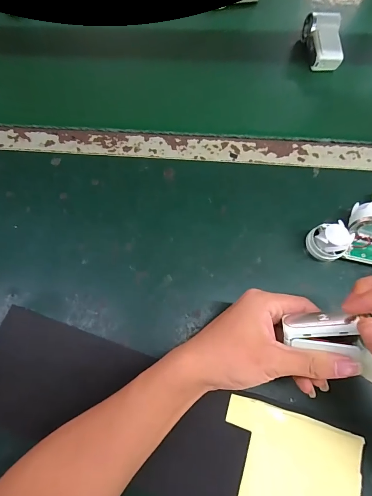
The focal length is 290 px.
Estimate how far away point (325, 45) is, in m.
0.442
